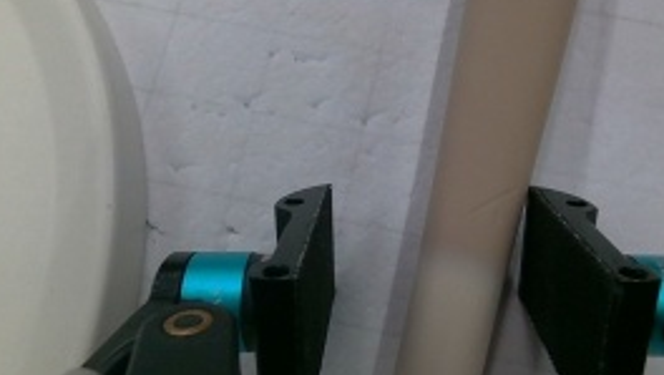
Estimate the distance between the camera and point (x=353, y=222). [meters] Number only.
0.114

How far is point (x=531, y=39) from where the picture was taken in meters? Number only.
0.104

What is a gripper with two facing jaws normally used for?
It is used to grasp, hold and move objects.

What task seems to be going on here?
The gripper seems to be getting ready to grasp a long beige bar between its jaws.

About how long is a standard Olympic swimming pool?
A standard Olympic swimming pool is 50 metres long.

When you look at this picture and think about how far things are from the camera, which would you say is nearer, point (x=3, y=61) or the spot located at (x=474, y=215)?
spot located at (x=474, y=215)

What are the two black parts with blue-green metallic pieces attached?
They are the jaws of a gripper.

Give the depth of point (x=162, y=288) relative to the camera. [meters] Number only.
0.077

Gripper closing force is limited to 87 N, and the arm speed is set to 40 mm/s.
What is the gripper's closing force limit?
87 N

